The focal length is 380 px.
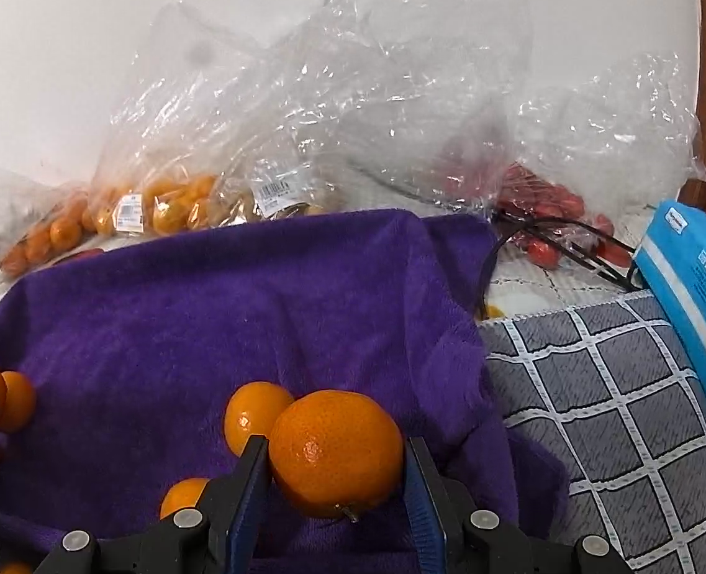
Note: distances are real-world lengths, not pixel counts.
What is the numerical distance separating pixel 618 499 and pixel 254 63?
15.58 inches

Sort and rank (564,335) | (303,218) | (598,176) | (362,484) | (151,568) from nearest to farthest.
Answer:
1. (151,568)
2. (362,484)
3. (564,335)
4. (303,218)
5. (598,176)

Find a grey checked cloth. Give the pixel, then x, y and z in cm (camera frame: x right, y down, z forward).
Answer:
(607, 422), at (12.2, 5.8, 14.3)

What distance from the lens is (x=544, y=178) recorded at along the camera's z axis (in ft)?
0.939

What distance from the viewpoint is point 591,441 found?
139mm

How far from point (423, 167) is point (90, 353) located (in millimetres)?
255

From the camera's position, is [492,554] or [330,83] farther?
[330,83]

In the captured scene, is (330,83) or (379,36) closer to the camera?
(379,36)

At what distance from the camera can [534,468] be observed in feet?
0.403

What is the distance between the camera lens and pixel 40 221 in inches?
12.47

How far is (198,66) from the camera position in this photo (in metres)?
0.283

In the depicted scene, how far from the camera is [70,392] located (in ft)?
0.587

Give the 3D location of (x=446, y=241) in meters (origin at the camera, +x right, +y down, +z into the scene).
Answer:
(0.061, -0.031, 0.248)

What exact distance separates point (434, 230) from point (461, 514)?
20.3cm

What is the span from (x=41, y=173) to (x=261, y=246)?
425mm

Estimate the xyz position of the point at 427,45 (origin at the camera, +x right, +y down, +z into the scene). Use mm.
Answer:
(42, -139, 183)

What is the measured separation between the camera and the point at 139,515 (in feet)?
0.400

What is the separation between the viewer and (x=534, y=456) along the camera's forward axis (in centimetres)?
12.7
